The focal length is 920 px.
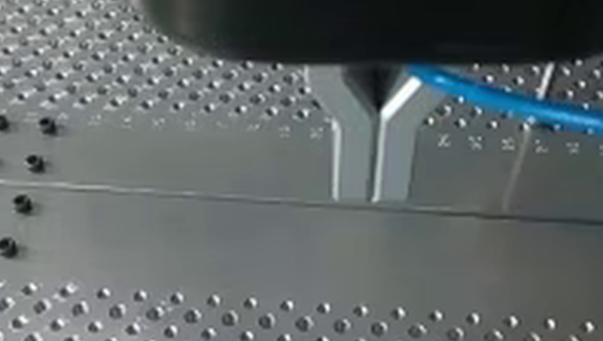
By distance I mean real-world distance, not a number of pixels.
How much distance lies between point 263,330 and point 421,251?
102 millimetres

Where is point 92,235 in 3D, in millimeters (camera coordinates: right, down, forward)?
(-118, 37, 526)

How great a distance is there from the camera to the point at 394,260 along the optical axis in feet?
1.71

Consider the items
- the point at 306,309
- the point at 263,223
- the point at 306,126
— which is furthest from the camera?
the point at 306,126

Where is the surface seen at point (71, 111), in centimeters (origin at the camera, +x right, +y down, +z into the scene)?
(-14.6, -3.8, 58.6)

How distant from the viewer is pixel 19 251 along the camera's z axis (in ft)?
1.71

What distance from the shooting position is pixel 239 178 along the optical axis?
1.818ft

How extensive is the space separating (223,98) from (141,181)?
0.269 feet

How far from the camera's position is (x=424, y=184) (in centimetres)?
55.5

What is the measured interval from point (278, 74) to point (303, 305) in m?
0.17

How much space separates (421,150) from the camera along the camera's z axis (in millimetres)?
570

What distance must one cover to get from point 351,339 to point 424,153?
0.449 feet

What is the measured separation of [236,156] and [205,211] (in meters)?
0.04

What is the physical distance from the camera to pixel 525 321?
49.8cm

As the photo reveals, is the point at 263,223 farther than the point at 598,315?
Yes

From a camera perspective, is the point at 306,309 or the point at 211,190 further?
the point at 211,190

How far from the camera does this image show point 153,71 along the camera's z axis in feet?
2.00

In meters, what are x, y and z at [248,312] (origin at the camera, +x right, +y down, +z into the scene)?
(-0.029, 0.076, 0.499)

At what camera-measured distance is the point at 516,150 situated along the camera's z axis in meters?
0.57

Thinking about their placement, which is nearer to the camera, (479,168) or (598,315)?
(598,315)

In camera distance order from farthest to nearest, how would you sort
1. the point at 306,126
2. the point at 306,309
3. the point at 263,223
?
the point at 306,126
the point at 263,223
the point at 306,309

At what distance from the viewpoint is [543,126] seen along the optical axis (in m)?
0.58

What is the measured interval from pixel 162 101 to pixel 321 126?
103 mm
